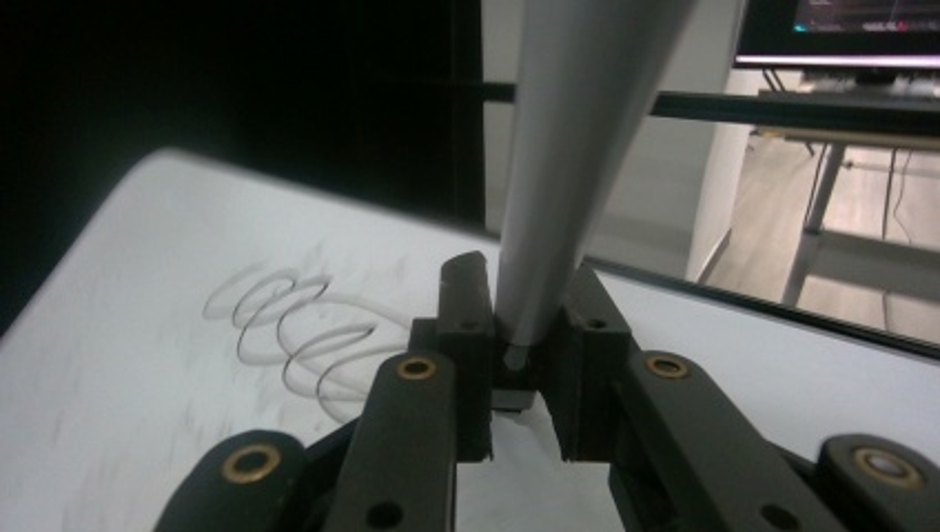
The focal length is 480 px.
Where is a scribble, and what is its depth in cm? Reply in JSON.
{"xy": [282, 293], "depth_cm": 17.0}
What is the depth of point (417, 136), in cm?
150.3
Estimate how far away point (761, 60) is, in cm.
124.8
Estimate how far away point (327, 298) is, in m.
0.16
